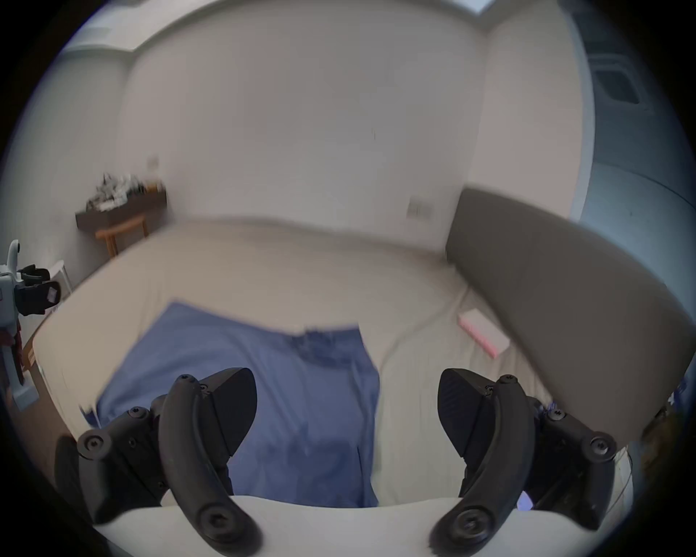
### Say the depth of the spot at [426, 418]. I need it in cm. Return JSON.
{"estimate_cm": 38.2}

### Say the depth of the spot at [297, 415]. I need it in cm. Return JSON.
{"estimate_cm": 35.8}

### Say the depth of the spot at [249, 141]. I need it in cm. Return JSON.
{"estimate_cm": 105.6}

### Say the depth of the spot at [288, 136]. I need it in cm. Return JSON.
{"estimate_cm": 105.6}

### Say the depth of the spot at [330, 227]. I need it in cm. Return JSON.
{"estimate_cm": 136.0}

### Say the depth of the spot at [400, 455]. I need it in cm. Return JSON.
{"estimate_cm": 30.4}

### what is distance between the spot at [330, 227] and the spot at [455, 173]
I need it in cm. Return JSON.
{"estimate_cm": 93.5}

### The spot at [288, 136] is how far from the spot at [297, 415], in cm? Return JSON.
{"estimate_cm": 138.9}

